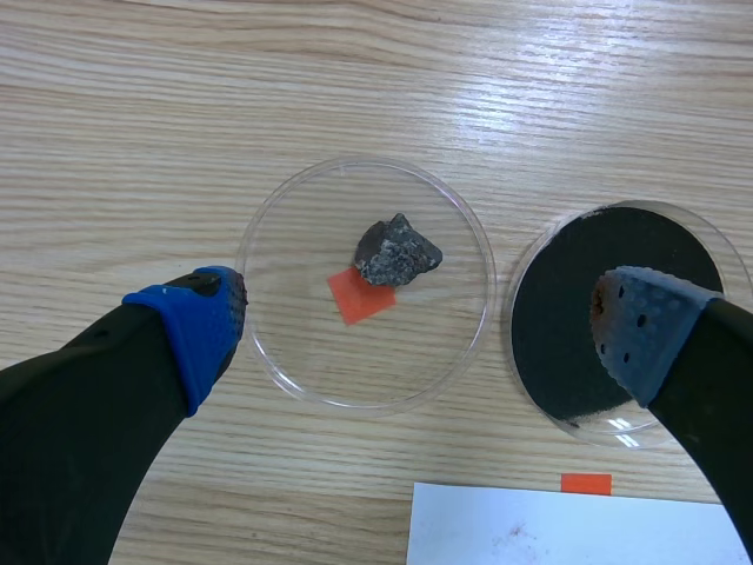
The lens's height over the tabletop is 18 centimeters.
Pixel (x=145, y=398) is 10 centimeters above the tabletop.
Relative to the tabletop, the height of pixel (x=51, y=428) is 12 centimeters.
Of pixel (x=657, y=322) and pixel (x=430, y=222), pixel (x=657, y=322) is higher.
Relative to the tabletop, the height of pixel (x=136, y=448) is 10 centimeters.
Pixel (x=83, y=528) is 11 centimeters above the tabletop.
